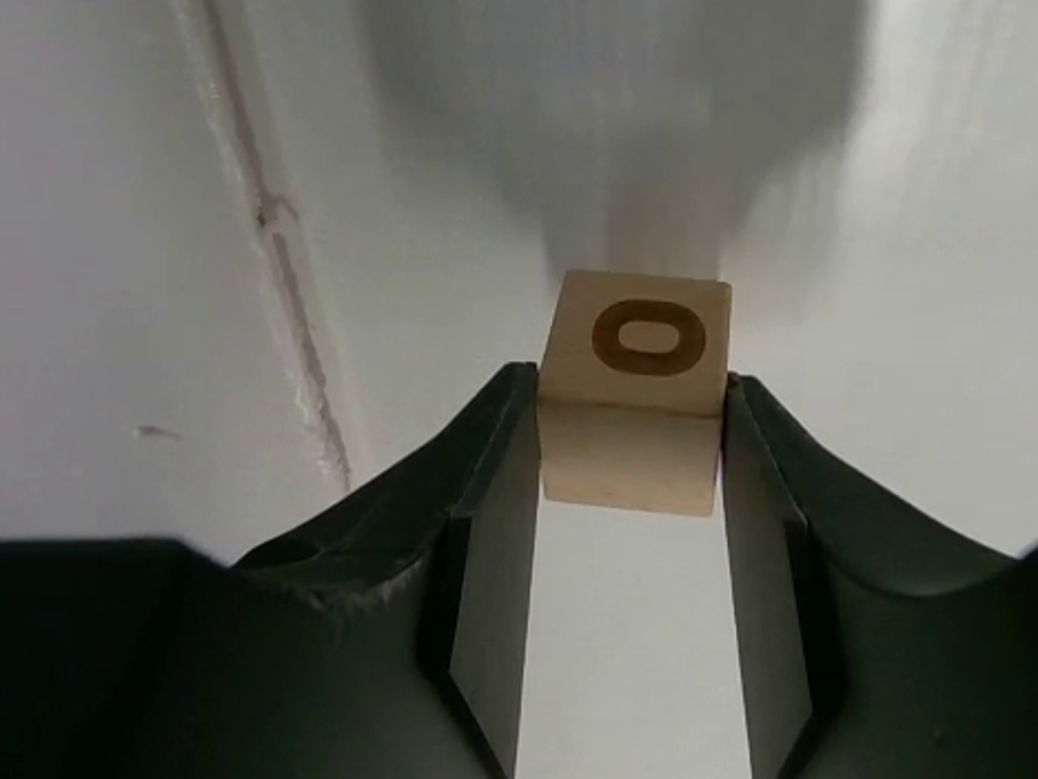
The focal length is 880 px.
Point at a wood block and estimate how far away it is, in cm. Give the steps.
Location: (635, 356)
Opposite edges: (621, 506), (642, 276)
Size in pixels = sqrt((642 - 621)^2 + (506 - 276)^2) = 231 px
True size: about 3.9 cm
Distance from the camera = focal length * true size / size in pixels = 880 * 3.9 / 231 = 14.9 cm
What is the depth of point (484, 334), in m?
0.19
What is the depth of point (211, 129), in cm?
15.6
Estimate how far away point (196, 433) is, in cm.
20.9
